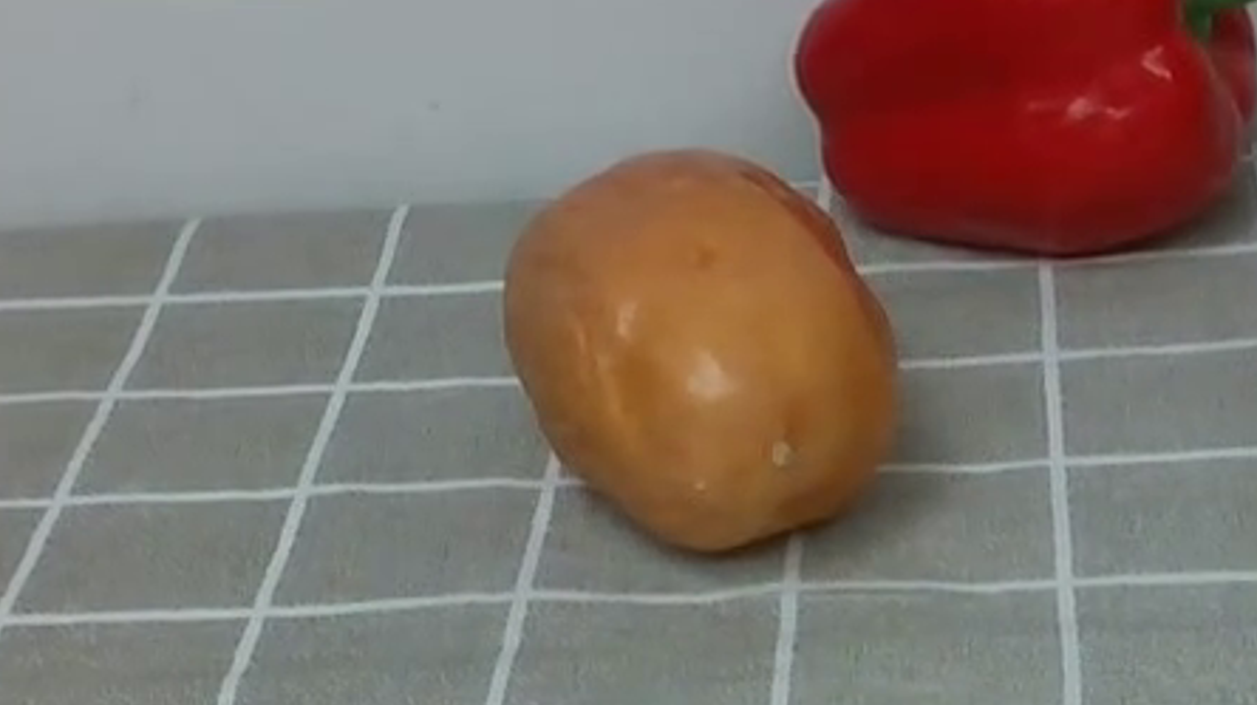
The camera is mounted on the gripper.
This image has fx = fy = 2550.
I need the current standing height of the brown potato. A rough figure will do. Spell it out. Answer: five centimetres
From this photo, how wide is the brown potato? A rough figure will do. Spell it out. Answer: six centimetres
